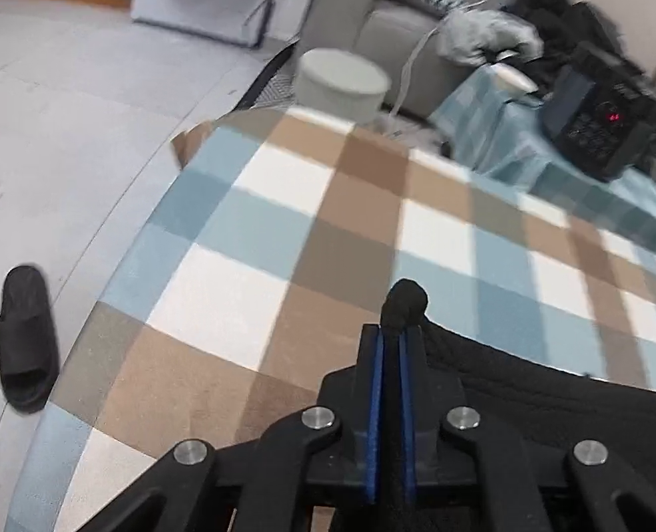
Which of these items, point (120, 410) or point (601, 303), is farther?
point (601, 303)

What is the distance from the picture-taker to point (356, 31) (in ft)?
4.249

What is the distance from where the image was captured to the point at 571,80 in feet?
2.567

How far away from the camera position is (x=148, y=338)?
0.220 m

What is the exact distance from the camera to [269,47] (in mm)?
1621

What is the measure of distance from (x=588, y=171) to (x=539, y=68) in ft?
1.839

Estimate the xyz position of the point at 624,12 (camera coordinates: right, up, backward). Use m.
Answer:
(1.895, 1.664, -1.774)

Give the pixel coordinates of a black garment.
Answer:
(635, 452)

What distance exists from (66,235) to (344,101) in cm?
85.6

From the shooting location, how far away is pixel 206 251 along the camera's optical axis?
0.893 ft

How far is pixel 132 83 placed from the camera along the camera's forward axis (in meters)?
1.252

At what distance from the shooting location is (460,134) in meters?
1.220

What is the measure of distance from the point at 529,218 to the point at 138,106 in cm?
124.0

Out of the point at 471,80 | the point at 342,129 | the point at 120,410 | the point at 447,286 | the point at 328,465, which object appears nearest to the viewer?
the point at 328,465

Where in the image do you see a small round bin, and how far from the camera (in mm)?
(342, 83), 1157 mm

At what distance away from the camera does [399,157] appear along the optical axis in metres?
0.420

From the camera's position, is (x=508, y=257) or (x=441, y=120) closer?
(x=508, y=257)

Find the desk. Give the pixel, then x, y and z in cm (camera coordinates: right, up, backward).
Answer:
(282,239), at (-3.3, 1.9, -30.0)

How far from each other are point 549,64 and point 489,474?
4.935ft

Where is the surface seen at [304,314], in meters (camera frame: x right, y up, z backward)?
(-0.016, -0.031, -0.264)
